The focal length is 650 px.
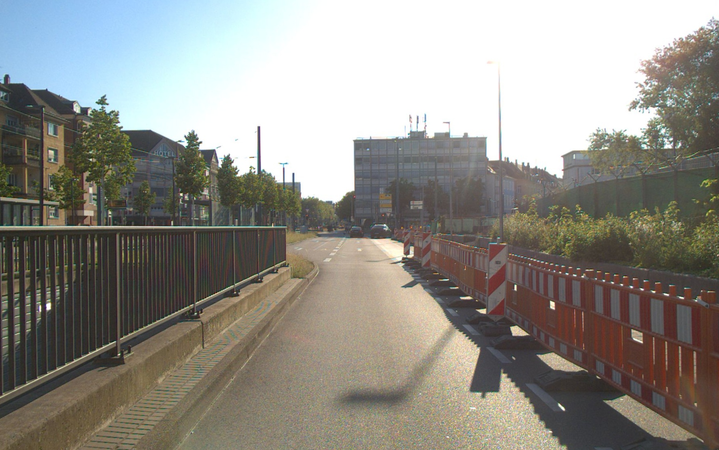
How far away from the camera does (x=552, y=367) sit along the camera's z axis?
288 inches

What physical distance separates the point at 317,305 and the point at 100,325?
26.5ft

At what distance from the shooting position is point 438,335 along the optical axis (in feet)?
31.4

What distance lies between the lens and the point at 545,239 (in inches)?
828

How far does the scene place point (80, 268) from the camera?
4.45 metres

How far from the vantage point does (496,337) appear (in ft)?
29.0

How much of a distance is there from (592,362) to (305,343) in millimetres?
3745

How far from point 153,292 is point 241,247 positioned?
4.71m

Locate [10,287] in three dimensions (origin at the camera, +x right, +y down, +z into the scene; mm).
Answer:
(-1860, 317, 3507)

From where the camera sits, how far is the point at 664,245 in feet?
37.4

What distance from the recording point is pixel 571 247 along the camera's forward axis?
1535 centimetres

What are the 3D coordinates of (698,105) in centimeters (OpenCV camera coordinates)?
(3445, -1155, 6605)

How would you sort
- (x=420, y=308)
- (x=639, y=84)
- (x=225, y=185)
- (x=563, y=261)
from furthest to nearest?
(x=639, y=84) → (x=225, y=185) → (x=563, y=261) → (x=420, y=308)

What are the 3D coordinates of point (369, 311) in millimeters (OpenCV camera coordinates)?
(176, 1500, 11918)

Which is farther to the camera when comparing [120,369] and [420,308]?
[420,308]

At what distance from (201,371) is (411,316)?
568 cm

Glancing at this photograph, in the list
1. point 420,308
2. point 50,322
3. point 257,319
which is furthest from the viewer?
point 420,308

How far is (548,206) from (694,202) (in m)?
17.2

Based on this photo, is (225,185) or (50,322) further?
(225,185)

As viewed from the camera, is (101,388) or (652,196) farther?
(652,196)

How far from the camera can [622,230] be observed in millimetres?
14188

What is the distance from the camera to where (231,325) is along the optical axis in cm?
875

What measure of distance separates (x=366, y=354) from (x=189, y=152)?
85.7 feet
